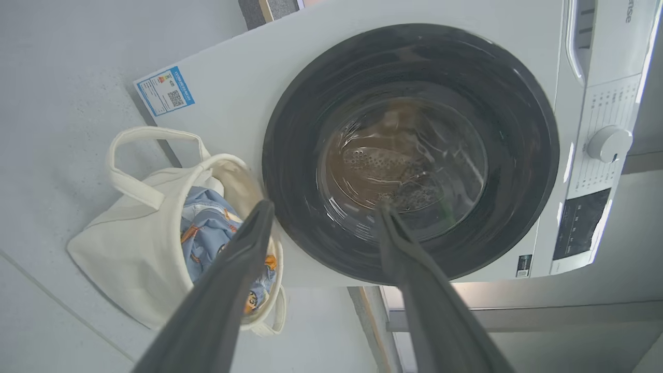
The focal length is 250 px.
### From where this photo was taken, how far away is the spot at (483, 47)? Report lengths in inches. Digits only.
12.0

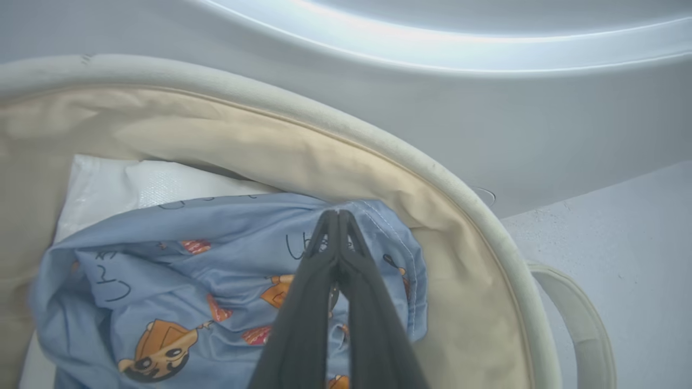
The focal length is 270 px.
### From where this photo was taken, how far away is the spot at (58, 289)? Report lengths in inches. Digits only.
4.6

